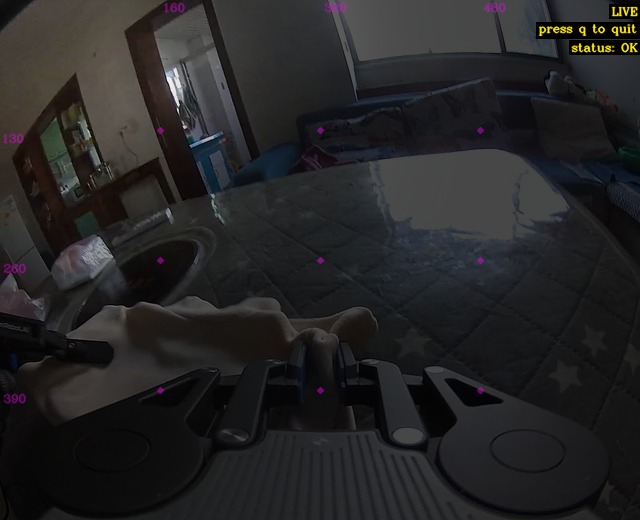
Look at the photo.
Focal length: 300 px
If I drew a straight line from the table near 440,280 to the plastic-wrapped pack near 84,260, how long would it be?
Close to 22.5 inches.

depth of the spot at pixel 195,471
It's roughly 1.6 inches from the lens.

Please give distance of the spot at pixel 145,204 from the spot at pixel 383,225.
Close to 112.1 inches.

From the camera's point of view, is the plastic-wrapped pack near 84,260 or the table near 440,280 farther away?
The plastic-wrapped pack, I'd say.

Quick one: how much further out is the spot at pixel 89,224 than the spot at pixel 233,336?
Close to 117.4 inches.

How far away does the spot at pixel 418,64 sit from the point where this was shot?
Looks like 76.8 inches.

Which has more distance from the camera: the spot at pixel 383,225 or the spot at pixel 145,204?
The spot at pixel 145,204 is deeper.

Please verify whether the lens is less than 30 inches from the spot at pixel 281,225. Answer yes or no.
yes

